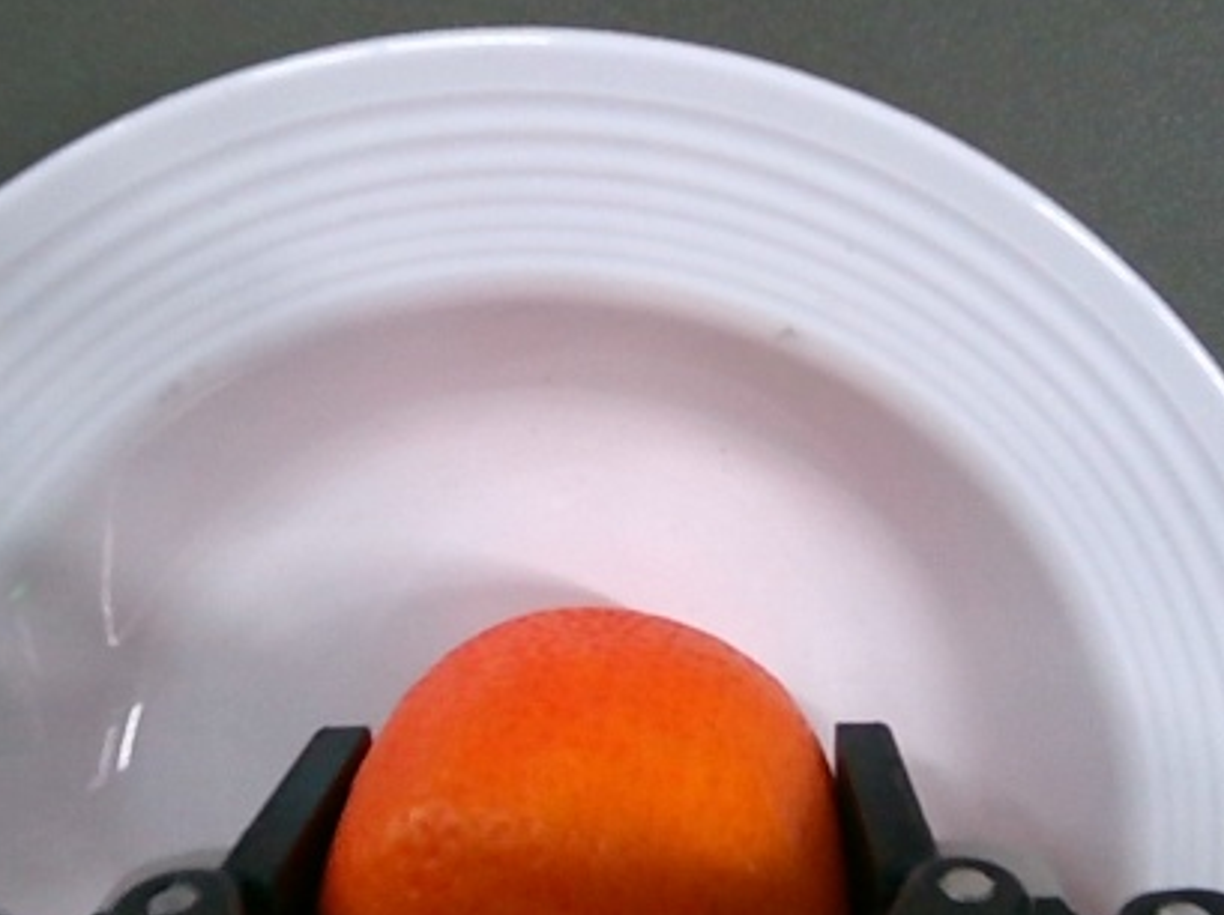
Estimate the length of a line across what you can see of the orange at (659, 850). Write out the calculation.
Physical size ≈ 5.4 cm
Opposite edges: (333, 850), (839, 850)
Apparent size = 839 - 333 = 506 px
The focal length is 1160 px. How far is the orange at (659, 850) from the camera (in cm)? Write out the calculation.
Distance = focal length × physical size / apparent size = 1160 × 5.4 / 506 = 12.4 cm
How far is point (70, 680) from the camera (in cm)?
15.3
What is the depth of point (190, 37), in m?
0.165
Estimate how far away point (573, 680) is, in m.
0.129
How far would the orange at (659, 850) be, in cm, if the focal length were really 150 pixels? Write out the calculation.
Distance = focal length × physical size / apparent size = 150 × 5.4 / 506 = 1.6 cm
